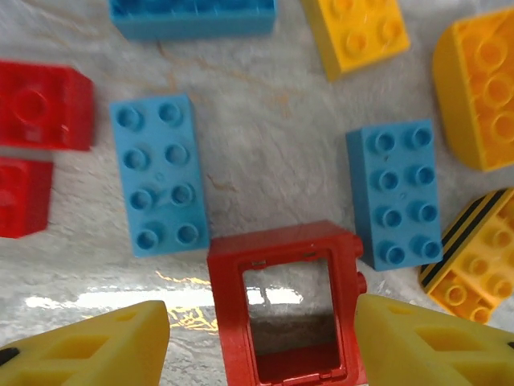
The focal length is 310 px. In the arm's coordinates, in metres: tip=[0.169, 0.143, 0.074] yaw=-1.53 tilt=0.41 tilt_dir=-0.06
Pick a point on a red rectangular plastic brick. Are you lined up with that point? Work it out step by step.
Red rectangular plastic brick: at (26, 180)
Spot straight below the gripper: (255, 263)
Offset right in the picture ≈ -0.091 m
Offset up in the picture ≈ 0.041 m
Picture right, in the arm's axes = (cos(yaw), sin(yaw)) = (cos(-1.53), sin(-1.53)) = (0.041, -0.999)
Picture up, in the arm's axes = (-sin(yaw), cos(yaw)) = (0.999, 0.041)
Move = offset right * picture right + offset up * picture up = -0.091 * (0.041, -0.999) + 0.041 * (0.999, 0.041) = (0.037, 0.093) m
Goal = tip + move = (0.169, 0.143) + (0.037, 0.093) = (0.206, 0.236) m
Distance to move = sqrt(0.037^2 + 0.093^2) = 0.100 m
Lined up (within 0.02 m)? 0.100 >= 0.02, so no
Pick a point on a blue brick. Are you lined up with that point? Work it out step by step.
Blue brick: at (391, 156)
Spot straight below the gripper: (255, 263)
Offset right in the picture ≈ 0.058 m
Offset up in the picture ≈ 0.049 m
Picture right, in the arm's axes = (cos(yaw), sin(yaw)) = (cos(-1.53), sin(-1.53)) = (0.041, -0.999)
Picture up, in the arm's axes = (-sin(yaw), cos(yaw)) = (0.999, 0.041)
Move = offset right * picture right + offset up * picture up = 0.058 * (0.041, -0.999) + 0.049 * (0.999, 0.041) = (0.051, -0.056) m
Goal = tip + move = (0.169, 0.143) + (0.051, -0.056) = (0.220, 0.087) m
Distance to move = sqrt(0.051^2 + (-0.056)^2) = 0.076 m
Lined up (within 0.02 m)? 0.076 >= 0.02, so no
